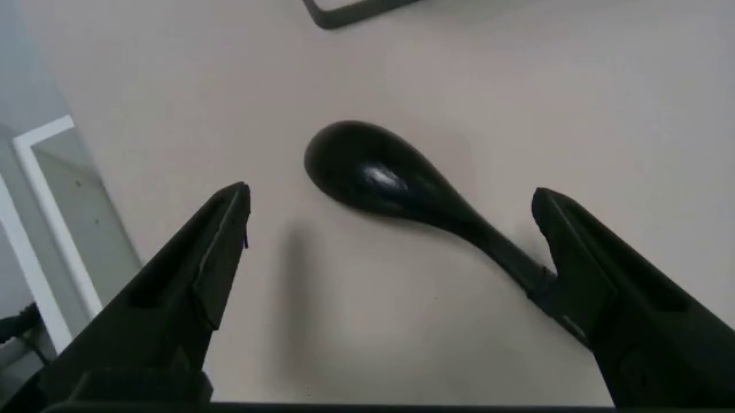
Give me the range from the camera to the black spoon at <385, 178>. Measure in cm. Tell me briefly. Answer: About 17.0 centimetres from the camera.
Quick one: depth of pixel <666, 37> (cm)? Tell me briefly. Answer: Close to 26.7 centimetres.
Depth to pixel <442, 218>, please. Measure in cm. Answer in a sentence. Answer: It's 17.4 centimetres away.
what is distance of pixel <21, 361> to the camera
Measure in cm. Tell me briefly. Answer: Approximately 66.1 centimetres.
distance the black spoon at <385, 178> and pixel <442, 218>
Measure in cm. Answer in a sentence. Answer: It's about 3.3 centimetres.
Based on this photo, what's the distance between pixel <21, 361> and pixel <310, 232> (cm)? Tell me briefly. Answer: ~79.8 centimetres
